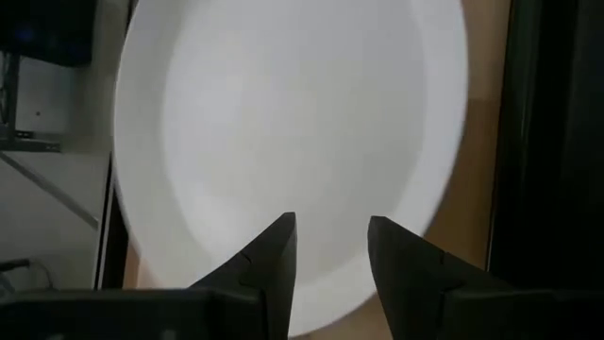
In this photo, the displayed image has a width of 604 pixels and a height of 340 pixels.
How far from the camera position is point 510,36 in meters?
0.150

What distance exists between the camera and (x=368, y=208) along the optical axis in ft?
0.612

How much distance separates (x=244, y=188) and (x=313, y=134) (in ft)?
0.237

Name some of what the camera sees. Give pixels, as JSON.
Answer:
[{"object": "plate", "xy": [284, 113]}]

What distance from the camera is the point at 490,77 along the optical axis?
0.159 meters

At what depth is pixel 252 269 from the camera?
0.066 metres

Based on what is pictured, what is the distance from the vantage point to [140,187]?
262mm

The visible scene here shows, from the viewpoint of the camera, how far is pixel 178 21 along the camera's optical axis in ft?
0.860

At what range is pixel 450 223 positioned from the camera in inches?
6.47

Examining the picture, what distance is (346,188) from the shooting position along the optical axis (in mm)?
196

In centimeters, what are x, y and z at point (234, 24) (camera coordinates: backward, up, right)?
(-26.0, 12.7, -6.0)

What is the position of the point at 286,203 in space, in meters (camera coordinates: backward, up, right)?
(-0.220, -0.022, -0.013)

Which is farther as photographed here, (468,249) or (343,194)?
(343,194)

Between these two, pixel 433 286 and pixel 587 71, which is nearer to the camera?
pixel 433 286

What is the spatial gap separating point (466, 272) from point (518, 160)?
0.108 m

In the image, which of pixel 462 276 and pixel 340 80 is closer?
pixel 462 276

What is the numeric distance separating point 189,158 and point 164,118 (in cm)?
4.4

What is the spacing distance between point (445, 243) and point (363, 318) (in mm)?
68
